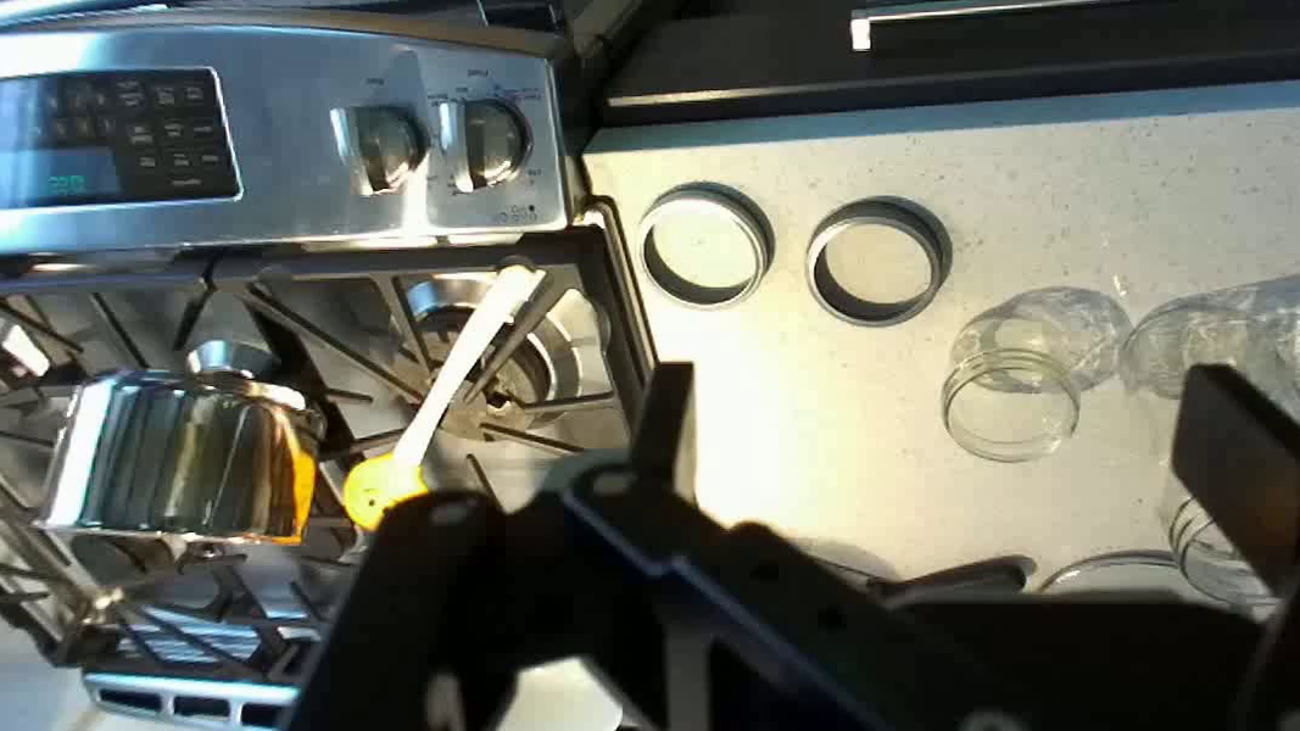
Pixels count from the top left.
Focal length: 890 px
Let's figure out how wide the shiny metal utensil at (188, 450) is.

Side to side, the width of the shiny metal utensil at (188, 450) is about 109 mm.

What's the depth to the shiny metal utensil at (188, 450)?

The distance between the lens and the shiny metal utensil at (188, 450) is 617 mm.

